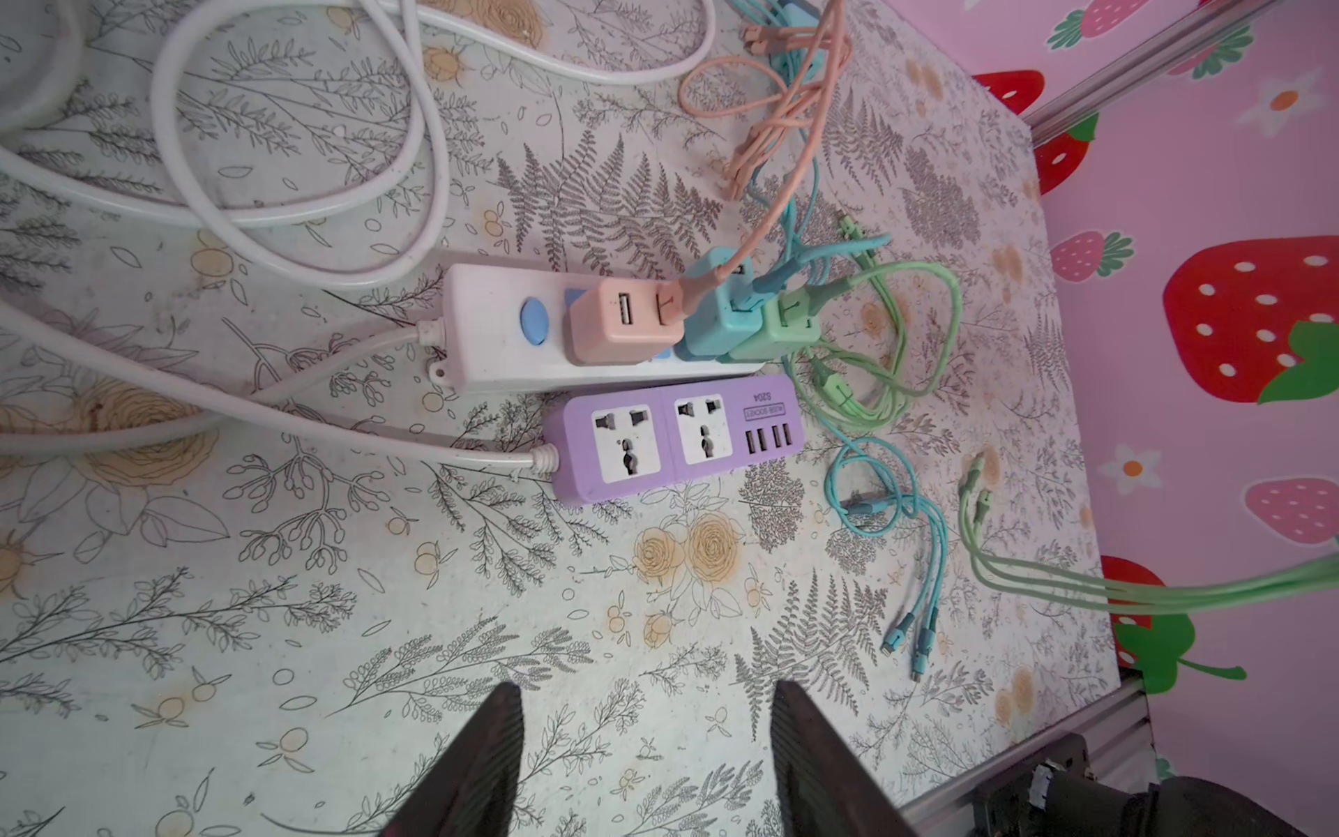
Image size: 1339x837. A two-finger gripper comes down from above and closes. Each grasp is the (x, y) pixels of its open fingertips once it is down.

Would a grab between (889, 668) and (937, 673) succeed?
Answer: No

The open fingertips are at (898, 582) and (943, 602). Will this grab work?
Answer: Yes

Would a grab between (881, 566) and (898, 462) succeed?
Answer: No

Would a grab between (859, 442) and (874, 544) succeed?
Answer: Yes

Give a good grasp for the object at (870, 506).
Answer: [[846, 536], [874, 444]]

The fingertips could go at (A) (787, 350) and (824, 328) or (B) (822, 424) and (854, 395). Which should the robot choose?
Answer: B

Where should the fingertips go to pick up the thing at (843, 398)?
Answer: [[822, 438], [857, 385]]

